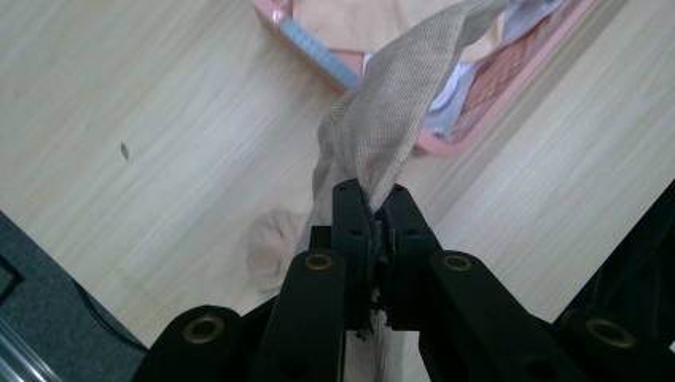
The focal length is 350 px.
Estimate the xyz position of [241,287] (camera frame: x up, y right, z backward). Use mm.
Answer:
(-84, -84, -300)

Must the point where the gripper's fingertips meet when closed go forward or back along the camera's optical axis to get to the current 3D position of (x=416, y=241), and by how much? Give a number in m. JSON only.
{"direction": "back", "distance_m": 0.034}

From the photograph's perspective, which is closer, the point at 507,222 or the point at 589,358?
the point at 589,358

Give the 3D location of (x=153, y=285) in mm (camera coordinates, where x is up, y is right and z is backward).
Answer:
(-83, -161, -300)

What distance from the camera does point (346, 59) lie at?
0.977 ft

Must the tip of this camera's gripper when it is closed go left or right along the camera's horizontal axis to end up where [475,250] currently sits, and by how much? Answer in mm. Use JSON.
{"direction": "right", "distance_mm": 111}

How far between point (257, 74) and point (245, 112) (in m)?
0.036

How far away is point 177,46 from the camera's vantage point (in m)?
0.309

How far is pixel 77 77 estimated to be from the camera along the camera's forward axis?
0.309 metres

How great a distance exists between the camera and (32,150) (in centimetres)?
30.6

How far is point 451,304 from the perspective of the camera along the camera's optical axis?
0.205 feet

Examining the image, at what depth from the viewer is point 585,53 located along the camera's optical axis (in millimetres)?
309

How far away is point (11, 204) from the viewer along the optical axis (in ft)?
0.999

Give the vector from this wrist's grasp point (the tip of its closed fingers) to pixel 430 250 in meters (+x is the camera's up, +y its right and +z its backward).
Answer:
(-0.006, 0.012, 0.034)

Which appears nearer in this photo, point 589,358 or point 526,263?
point 589,358

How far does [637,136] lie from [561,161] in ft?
0.240

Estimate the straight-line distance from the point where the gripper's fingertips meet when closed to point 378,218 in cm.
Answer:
1.3

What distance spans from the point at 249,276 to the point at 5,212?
8.82 inches

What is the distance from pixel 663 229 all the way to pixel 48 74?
22.36 inches

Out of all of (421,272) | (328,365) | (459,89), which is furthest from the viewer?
(459,89)

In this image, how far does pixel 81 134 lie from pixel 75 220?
3.03 inches

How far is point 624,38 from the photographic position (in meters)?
0.310

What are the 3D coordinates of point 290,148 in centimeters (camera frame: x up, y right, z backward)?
(3.7, -4.2, -30.5)

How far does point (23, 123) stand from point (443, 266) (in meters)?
0.392

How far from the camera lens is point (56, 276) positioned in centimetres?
97.4

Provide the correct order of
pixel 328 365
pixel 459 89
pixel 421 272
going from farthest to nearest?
1. pixel 459 89
2. pixel 421 272
3. pixel 328 365
